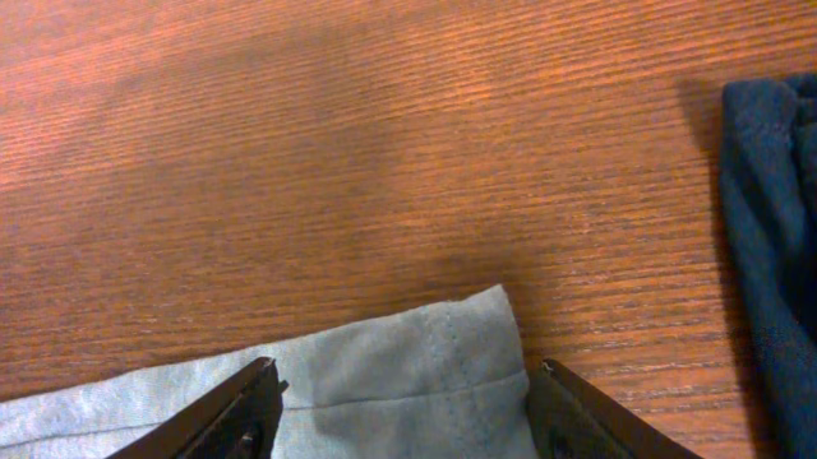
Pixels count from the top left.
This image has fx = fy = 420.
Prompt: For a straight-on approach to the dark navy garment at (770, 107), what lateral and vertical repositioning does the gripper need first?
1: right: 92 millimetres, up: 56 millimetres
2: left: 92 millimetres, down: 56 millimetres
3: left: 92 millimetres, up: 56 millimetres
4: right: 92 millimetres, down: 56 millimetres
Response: 1

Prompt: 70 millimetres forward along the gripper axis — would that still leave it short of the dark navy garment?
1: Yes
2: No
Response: 2

